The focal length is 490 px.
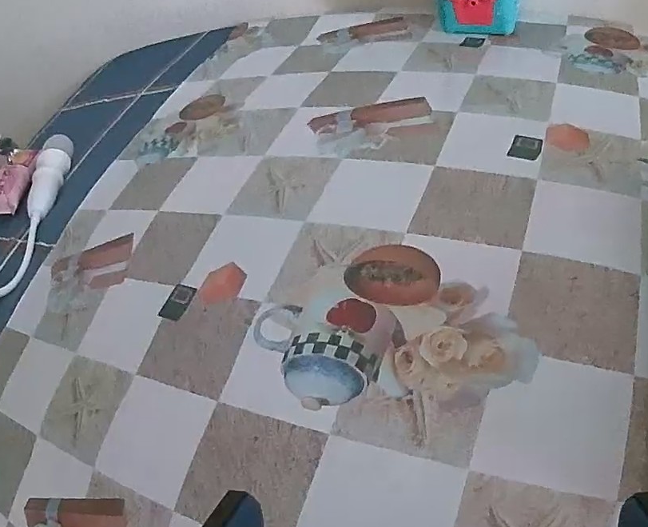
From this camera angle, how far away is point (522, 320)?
227 mm

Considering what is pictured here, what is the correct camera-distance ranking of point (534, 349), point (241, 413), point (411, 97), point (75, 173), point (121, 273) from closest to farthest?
point (534, 349)
point (241, 413)
point (121, 273)
point (411, 97)
point (75, 173)

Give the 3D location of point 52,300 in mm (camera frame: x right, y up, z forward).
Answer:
(-222, -17, 355)

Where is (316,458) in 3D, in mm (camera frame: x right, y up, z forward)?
(-6, -88, 214)

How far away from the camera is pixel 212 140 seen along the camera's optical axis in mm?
416

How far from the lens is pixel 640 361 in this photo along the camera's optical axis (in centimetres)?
19.3

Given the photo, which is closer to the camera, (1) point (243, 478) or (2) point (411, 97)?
(1) point (243, 478)

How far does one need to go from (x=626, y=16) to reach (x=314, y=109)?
33.3cm

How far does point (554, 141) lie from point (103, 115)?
0.509 m

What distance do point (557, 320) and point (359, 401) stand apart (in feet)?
0.347

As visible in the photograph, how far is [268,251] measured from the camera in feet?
1.006

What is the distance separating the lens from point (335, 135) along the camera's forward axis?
36.6cm

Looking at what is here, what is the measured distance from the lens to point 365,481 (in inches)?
7.86

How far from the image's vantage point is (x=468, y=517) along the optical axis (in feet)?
0.576

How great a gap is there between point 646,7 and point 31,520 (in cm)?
66.8

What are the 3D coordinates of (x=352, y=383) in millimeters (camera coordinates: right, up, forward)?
(13, -58, 232)

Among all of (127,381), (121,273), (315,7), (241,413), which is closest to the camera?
(241,413)

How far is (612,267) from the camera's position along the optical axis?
0.753 feet

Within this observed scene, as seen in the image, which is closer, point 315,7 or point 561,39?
point 561,39

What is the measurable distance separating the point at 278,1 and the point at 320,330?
0.484 metres

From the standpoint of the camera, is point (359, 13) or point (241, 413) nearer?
point (241, 413)

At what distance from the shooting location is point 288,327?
0.264 metres
